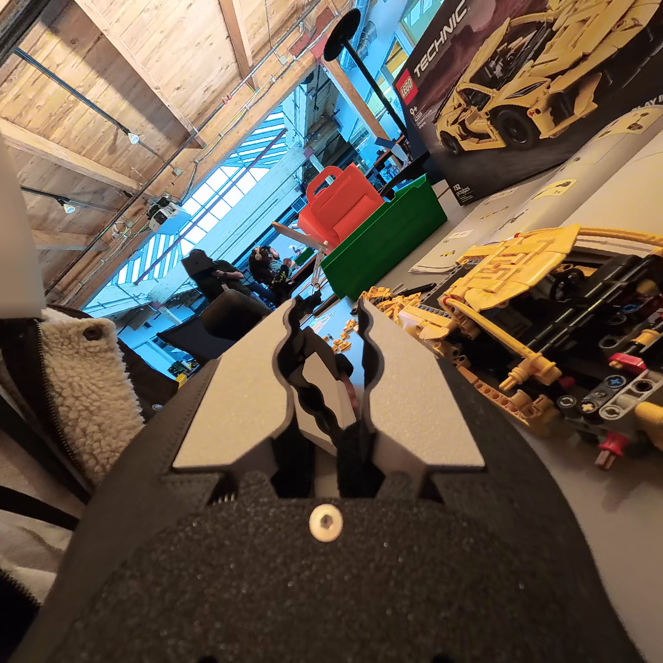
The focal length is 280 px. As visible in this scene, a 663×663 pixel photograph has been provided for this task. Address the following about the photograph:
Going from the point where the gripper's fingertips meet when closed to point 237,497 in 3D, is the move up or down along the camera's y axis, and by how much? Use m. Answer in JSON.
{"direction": "down", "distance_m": 0.054}

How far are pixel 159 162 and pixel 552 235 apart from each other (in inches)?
233.89

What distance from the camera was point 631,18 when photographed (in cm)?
26.1

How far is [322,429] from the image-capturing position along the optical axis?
255mm

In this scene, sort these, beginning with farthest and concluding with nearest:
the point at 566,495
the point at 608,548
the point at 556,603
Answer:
the point at 566,495
the point at 608,548
the point at 556,603

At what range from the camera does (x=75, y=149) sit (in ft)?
10.693

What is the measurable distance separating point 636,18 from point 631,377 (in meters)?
0.373

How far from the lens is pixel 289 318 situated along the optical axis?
0.118 metres

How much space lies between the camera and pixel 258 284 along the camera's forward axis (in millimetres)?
3287

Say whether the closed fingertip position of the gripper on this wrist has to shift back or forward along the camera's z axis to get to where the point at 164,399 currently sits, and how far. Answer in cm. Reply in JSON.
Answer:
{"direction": "forward", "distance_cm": 23.8}

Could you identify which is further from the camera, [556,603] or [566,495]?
[566,495]

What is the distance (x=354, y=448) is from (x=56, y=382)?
0.831 feet

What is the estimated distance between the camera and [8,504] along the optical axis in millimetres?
194

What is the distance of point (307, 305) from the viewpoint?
0.912 meters

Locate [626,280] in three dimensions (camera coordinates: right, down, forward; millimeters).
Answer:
(143, -25, 135)

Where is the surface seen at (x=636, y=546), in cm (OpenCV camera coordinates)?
(11.2, 7.9, 10.2)

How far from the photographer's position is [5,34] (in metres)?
1.771

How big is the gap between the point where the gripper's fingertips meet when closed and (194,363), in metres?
4.276

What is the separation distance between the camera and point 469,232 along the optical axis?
438 mm

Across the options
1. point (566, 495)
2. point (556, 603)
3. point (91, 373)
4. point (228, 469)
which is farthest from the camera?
point (91, 373)

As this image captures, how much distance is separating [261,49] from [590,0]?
587.0 centimetres

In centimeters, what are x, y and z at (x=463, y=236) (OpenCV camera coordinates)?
(21.0, -15.2, 44.3)

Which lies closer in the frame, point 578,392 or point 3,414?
point 578,392

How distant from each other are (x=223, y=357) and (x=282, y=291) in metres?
3.270

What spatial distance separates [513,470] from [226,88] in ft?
19.867

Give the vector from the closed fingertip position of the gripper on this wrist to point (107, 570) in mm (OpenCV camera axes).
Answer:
(-37, 56, -105)

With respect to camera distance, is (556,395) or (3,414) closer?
(556,395)
